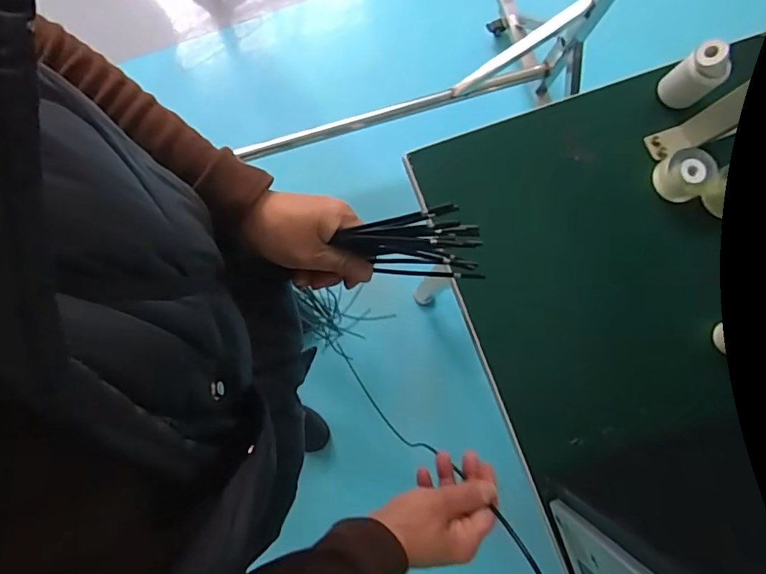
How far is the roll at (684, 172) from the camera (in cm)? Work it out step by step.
Edge pixels: (655, 191), (716, 162)
Actual size ≈ 7.3 cm
Size in pixels = √((716 − 655)² + (191 − 162)²) = 68 px
Focal length ≈ 490 px
Distance = focal length × actual size ÷ size in pixels = 490 × 7.3 ÷ 68 = 52.6 cm
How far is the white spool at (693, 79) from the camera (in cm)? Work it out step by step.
Edge pixels: (659, 102), (729, 47)
Actual size ≈ 9.5 cm
Size in pixels = √((729 − 659)² + (102 − 47)²) = 89 px
Distance = focal length × actual size ÷ size in pixels = 490 × 9.5 ÷ 89 = 52.3 cm
